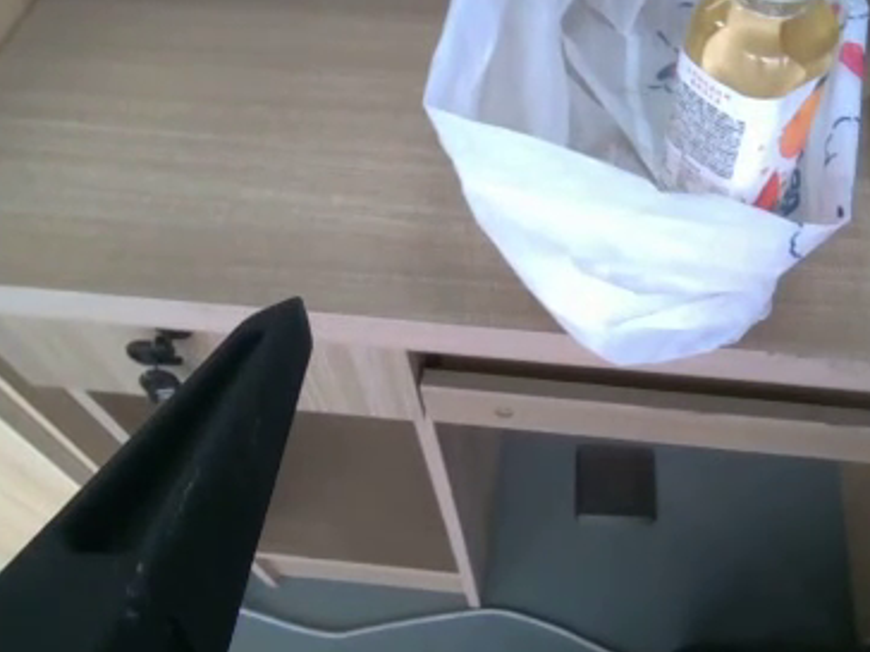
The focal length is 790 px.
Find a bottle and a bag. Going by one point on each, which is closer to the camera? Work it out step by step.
Bottle: at (763, 32), depth ≈ 33.1 cm
Bag: at (651, 266), depth ≈ 37.8 cm
Compare the depths: 33.1 < 37.8
Answer: bottle
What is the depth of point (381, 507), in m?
0.999
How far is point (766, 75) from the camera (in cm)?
33.9
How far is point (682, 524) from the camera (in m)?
1.115
